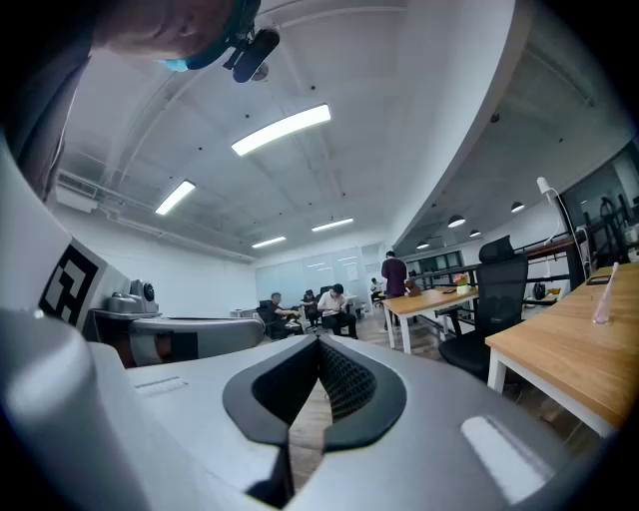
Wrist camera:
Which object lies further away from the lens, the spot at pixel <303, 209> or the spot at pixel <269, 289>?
the spot at pixel <269, 289>
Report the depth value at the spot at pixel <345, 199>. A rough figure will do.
3.9 m
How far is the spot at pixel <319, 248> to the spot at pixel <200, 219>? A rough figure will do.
3.7 m
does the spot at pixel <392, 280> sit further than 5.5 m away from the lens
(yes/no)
no
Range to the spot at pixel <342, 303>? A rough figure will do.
2.7 m
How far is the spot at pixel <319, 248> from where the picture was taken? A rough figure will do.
4.9 m
